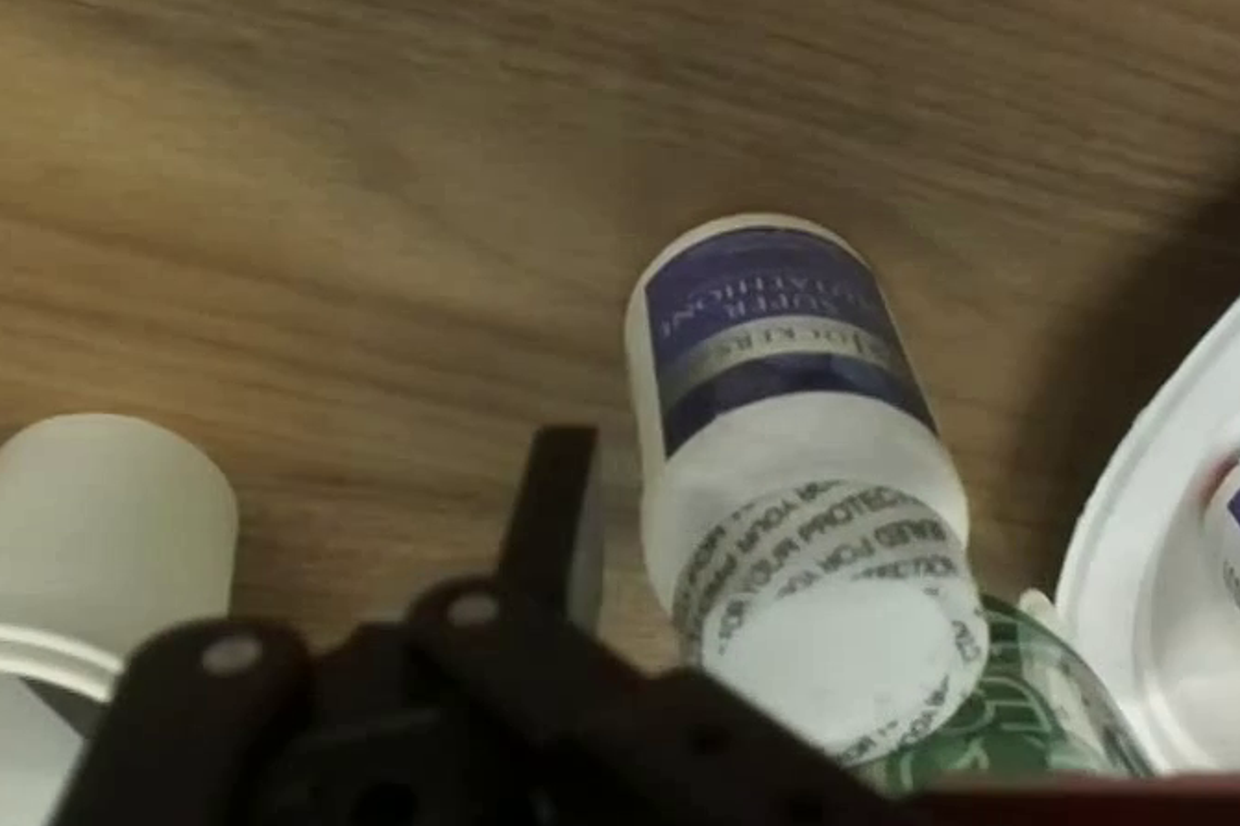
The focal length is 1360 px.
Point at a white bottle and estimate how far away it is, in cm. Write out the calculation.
Pixel: (799, 457)
Edges: (643, 554), (938, 430)
Apparent size = √((938 − 643)² + (554 − 430)²) = 320 px
Physical size ≈ 4.4 cm
Depth = focal length × physical size ÷ apparent size = 1360 × 4.4 ÷ 320 = 18.7 cm
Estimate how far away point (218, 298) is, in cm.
23.0
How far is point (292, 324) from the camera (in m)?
0.23
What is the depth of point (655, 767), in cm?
8.8
